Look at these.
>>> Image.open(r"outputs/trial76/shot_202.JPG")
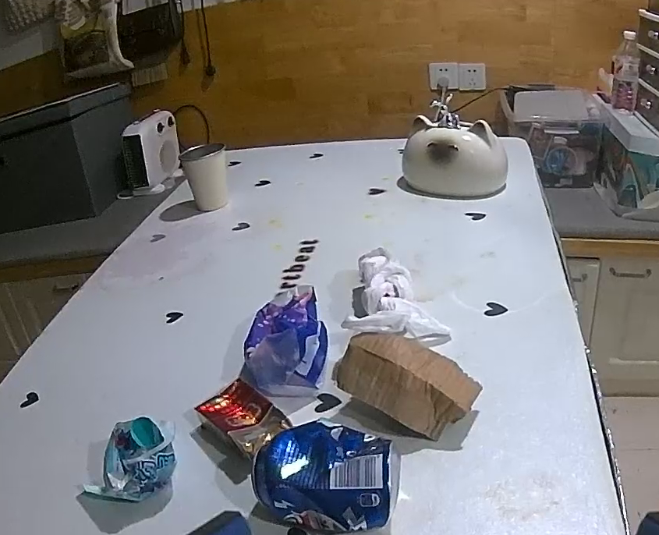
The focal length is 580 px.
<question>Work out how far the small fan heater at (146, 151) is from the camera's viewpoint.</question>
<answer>It's about 1.78 metres away.</answer>
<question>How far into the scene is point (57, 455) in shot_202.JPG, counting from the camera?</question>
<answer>About 0.53 metres.</answer>
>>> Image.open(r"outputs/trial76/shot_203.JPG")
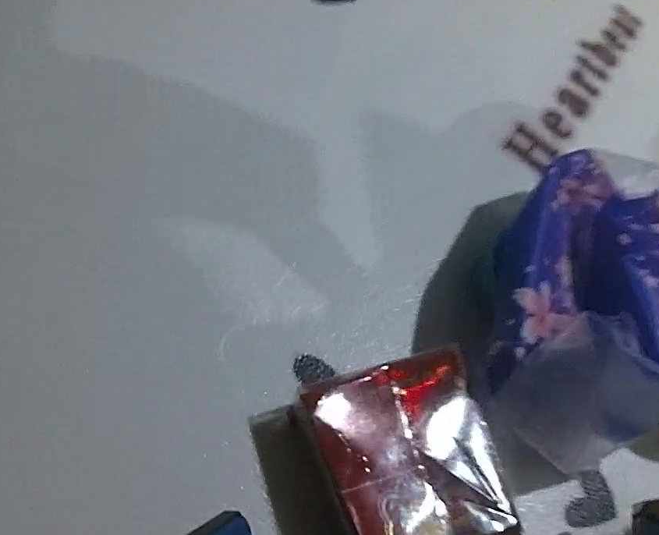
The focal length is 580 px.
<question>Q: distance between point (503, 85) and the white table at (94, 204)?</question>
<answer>It's about 0.21 metres.</answer>
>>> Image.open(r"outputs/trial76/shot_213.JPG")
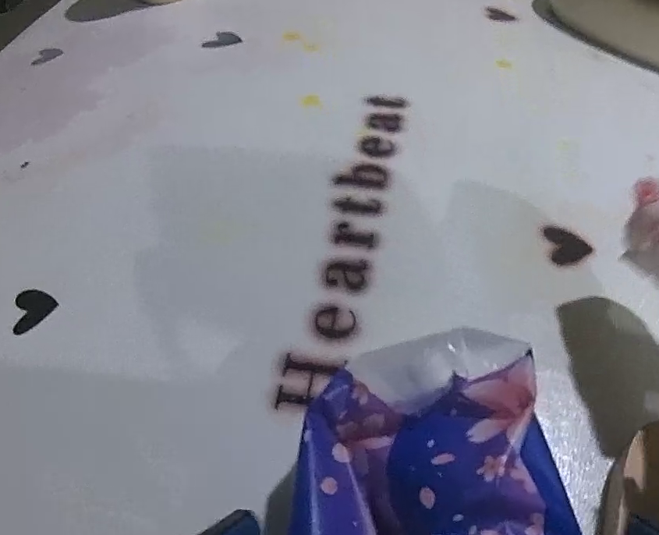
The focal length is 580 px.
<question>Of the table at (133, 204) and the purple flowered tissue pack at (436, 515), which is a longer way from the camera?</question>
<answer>That's the table.</answer>
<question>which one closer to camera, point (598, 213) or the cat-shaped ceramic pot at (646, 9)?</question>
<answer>It looks like point (598, 213) is nearer.</answer>
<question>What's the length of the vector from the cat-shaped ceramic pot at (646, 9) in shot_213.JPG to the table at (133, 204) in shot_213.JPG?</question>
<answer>I'd say 0.41 metres.</answer>
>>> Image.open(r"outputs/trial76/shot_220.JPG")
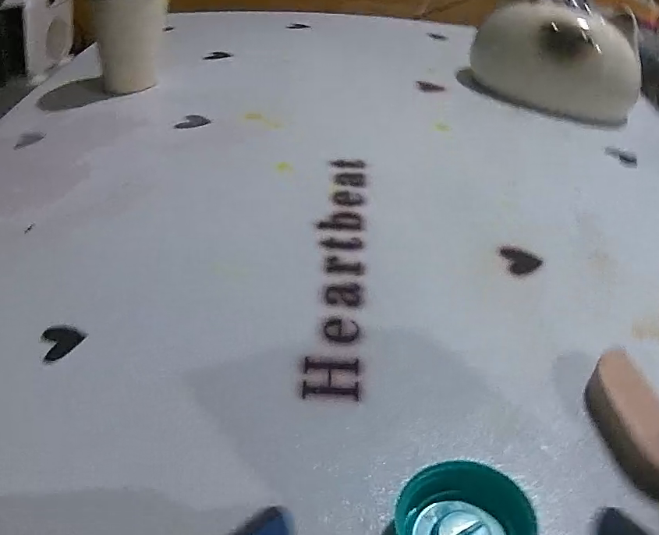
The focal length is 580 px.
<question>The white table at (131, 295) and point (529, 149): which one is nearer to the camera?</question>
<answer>The white table at (131, 295), by the look of it.</answer>
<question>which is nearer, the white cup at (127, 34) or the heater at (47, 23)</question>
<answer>I'd say the white cup.</answer>
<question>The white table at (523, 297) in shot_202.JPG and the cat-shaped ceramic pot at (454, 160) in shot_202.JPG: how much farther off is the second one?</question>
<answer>The cat-shaped ceramic pot at (454, 160) in shot_202.JPG is farther by 0.25 metres.</answer>
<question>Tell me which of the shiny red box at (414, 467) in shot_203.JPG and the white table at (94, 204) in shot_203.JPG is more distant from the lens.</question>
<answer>Looks like the white table.</answer>
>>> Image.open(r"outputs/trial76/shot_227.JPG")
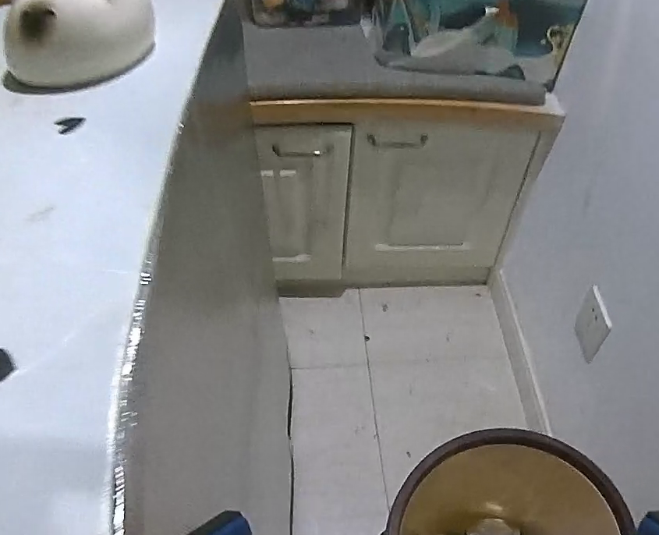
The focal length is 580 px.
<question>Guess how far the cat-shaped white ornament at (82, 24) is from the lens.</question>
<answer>Close to 0.50 metres.</answer>
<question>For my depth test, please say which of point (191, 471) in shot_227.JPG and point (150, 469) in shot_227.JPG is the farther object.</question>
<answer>That would be point (191, 471) in shot_227.JPG.</answer>
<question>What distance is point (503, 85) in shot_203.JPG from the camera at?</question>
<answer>Close to 0.29 metres.</answer>
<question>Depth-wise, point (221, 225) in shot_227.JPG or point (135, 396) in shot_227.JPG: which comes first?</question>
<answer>point (135, 396) in shot_227.JPG</answer>
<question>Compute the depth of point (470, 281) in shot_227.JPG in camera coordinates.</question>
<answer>Point (470, 281) in shot_227.JPG sits about 1.36 metres away.</answer>
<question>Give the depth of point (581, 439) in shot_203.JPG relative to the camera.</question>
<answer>About 0.17 metres from the camera.</answer>
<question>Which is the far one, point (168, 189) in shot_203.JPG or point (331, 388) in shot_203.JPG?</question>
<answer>Point (168, 189) in shot_203.JPG sits farther back.</answer>
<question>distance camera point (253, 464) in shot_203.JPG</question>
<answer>Close to 0.18 metres.</answer>
